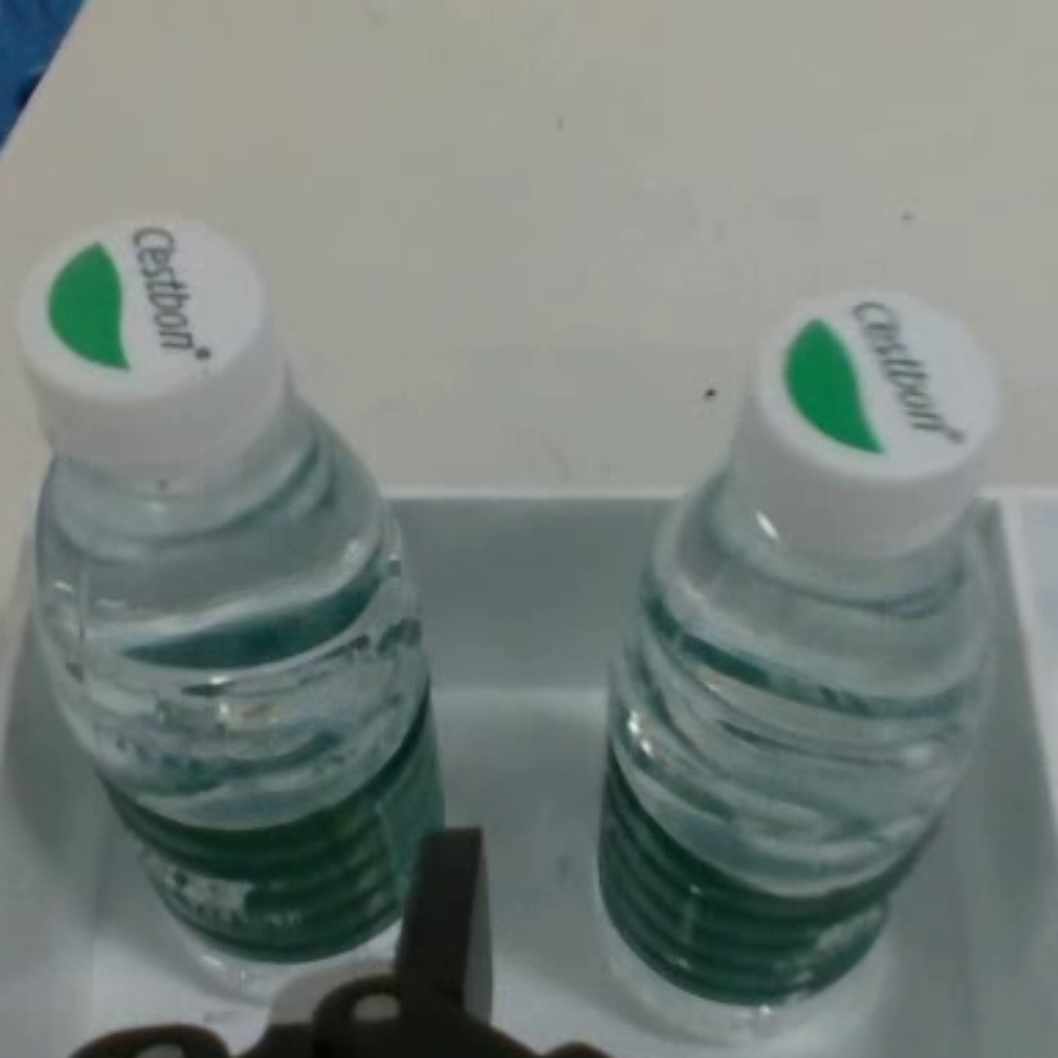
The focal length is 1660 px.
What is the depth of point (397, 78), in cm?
51.3
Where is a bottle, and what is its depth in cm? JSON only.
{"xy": [801, 671], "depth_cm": 23.5}
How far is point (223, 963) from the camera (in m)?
0.33
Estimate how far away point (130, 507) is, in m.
0.22
